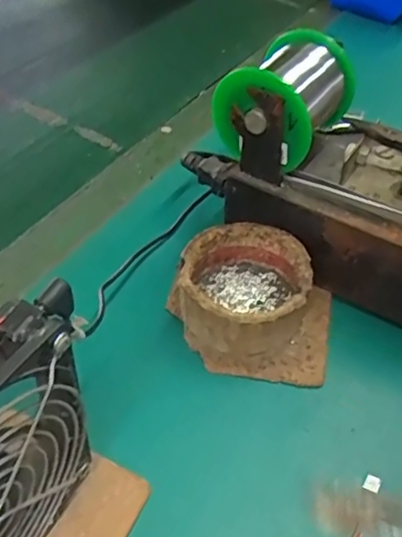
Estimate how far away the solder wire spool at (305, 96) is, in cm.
37.6
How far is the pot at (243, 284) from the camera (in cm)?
36.8
